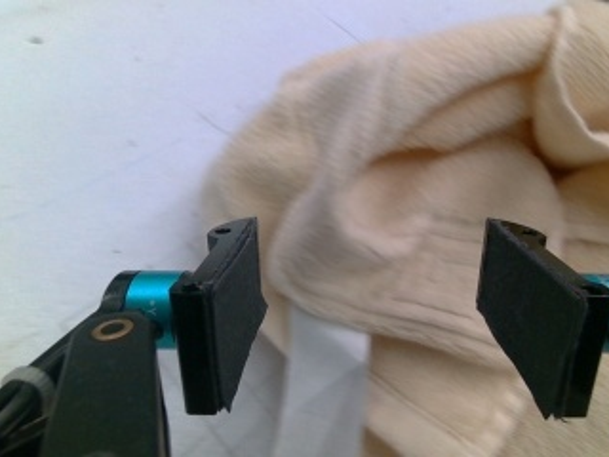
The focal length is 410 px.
<question>Is the surface at (263, 195) or the surface at (105, 103) the nearer one?</question>
<answer>Closer: the surface at (263, 195)</answer>
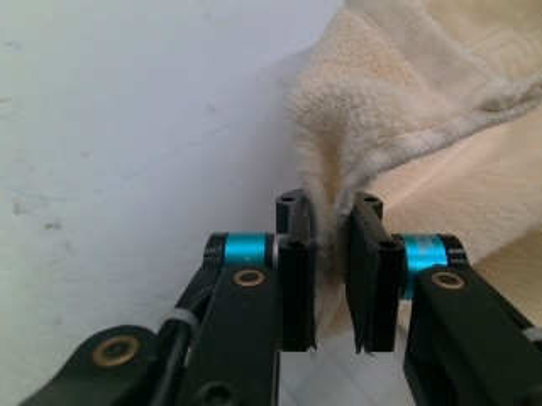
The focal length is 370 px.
<question>Is the surface at (126, 208) or the surface at (417, 378) the nearer one?</question>
<answer>Closer: the surface at (417, 378)</answer>
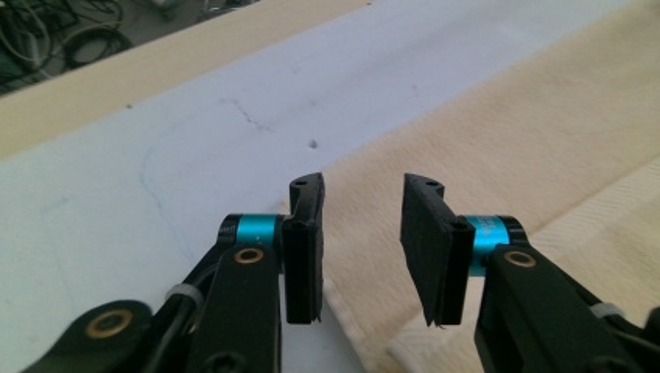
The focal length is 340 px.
<question>Is the surface at (291, 98) or the surface at (69, 264) the nearer one?</question>
<answer>Closer: the surface at (69, 264)</answer>
